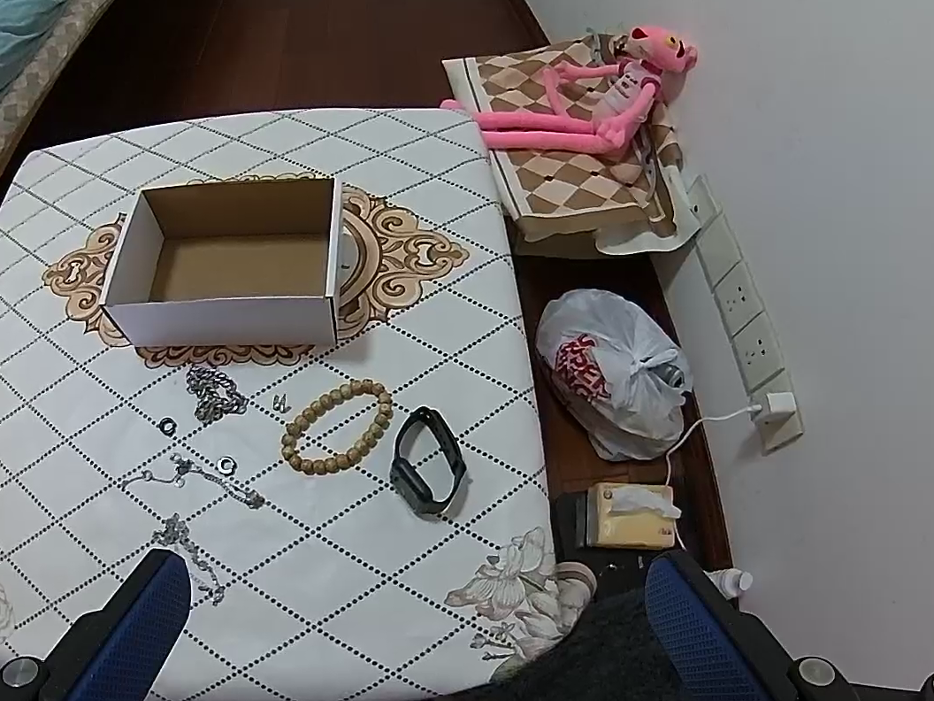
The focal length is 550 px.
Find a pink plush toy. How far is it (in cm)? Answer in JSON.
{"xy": [645, 54], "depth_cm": 70.3}
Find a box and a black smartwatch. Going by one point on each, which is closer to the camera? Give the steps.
Box: pixel (233, 261), depth ≈ 45.5 cm
Black smartwatch: pixel (404, 477), depth ≈ 36.4 cm
Comparison: 36.4 < 45.5
Answer: black smartwatch
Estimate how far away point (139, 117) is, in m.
1.146
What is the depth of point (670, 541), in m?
0.748
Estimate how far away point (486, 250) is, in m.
0.479
